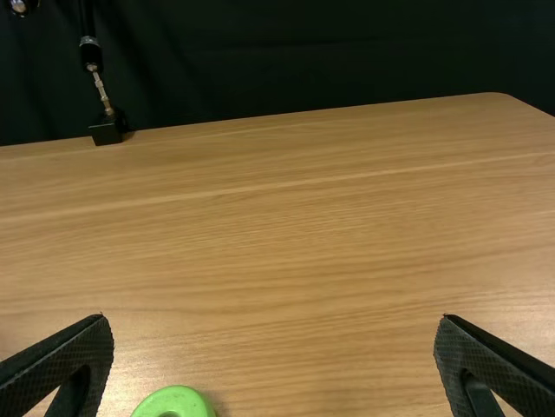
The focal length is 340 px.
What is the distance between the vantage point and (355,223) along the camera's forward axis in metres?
0.35

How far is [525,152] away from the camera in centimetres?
43.1

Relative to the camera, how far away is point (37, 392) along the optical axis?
0.222ft

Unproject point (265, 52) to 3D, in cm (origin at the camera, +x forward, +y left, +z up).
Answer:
(63.5, 1.2, 29.8)

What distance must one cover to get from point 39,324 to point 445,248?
361mm

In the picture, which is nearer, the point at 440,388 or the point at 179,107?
the point at 440,388

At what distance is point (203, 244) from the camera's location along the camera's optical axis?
341mm

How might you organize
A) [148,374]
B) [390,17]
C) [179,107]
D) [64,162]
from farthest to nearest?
[179,107] > [390,17] > [64,162] > [148,374]

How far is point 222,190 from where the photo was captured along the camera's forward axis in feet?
1.37

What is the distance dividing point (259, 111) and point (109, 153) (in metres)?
0.31

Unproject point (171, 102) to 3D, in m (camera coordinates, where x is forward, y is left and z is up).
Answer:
(0.681, 0.204, 0.217)

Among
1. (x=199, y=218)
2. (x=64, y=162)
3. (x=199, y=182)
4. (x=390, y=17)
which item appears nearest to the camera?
(x=199, y=218)

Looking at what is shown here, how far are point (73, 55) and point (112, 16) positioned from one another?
0.10m

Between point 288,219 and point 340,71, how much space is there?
1.398 ft

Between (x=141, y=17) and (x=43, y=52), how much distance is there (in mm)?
185

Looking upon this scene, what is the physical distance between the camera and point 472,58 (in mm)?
652

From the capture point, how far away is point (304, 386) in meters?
0.22

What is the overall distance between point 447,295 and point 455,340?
210mm

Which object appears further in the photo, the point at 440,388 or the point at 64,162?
the point at 64,162

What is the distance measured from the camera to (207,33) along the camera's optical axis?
0.61 meters

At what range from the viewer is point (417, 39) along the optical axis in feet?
2.07

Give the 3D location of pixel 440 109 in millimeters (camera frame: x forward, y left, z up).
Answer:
(559, -281, 168)
